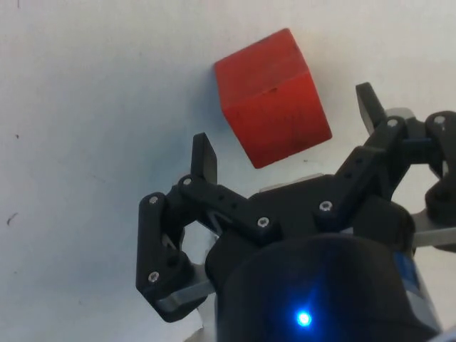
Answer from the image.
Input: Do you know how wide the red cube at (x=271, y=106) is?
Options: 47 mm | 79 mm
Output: 47 mm
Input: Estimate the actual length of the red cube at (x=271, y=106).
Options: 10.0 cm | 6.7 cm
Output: 6.7 cm
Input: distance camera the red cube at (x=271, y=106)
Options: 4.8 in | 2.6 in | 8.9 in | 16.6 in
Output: 8.9 in
